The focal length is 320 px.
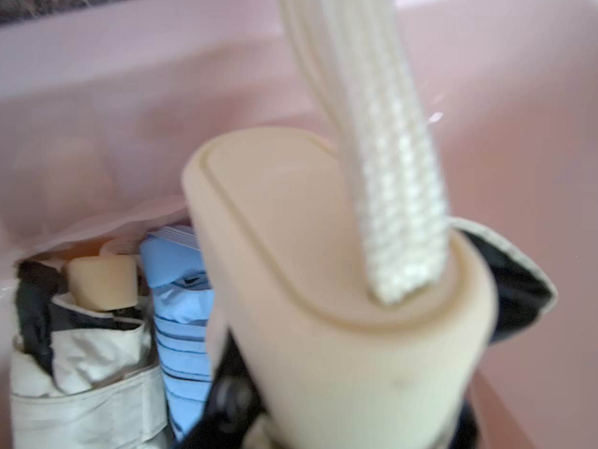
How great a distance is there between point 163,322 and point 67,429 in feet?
0.17

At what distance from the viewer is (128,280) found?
158 millimetres

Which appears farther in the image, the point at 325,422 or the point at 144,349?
the point at 144,349

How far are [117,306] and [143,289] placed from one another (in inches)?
0.61

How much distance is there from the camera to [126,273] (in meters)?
0.16

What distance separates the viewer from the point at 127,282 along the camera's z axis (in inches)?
6.20

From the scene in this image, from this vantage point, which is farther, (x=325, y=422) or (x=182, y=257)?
(x=182, y=257)

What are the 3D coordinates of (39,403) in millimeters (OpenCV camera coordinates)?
(-104, 68, 136)

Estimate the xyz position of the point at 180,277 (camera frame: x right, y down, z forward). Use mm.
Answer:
(-56, 25, 159)

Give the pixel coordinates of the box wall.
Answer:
[573, 102]

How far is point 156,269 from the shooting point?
159mm

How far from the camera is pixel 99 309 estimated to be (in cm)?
14.9

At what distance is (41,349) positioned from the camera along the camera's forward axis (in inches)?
5.55

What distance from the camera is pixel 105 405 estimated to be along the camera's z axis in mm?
144

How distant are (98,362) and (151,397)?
0.099 ft

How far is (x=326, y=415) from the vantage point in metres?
0.06

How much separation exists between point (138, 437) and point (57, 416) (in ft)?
0.12
